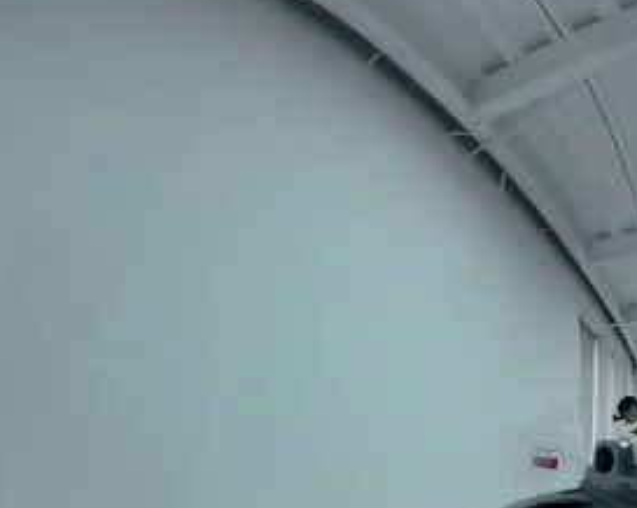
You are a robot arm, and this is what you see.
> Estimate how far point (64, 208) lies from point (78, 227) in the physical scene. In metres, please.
0.055 m
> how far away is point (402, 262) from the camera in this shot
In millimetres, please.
1429 mm
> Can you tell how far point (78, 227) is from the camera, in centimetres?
74.4 cm
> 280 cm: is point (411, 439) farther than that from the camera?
no
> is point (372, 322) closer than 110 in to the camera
yes
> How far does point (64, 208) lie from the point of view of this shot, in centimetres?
73.7 cm
